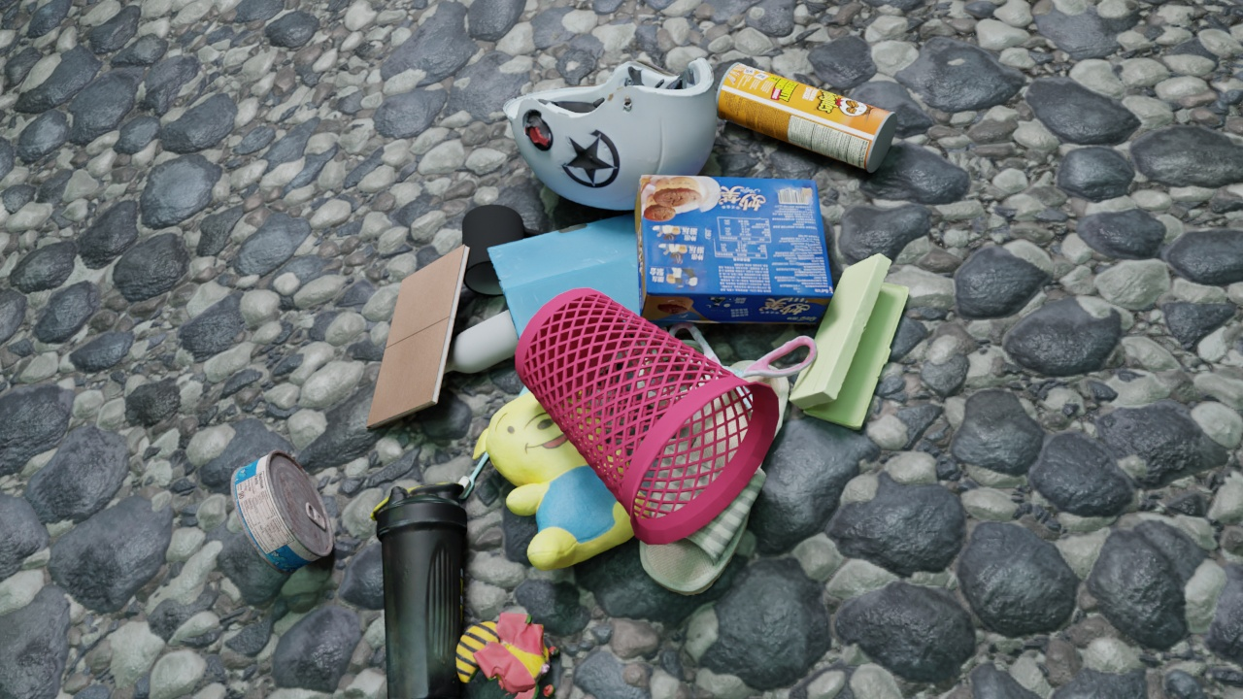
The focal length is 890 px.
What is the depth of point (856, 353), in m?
0.941
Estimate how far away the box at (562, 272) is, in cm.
103.8
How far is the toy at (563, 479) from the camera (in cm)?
95.5
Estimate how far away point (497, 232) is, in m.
1.085
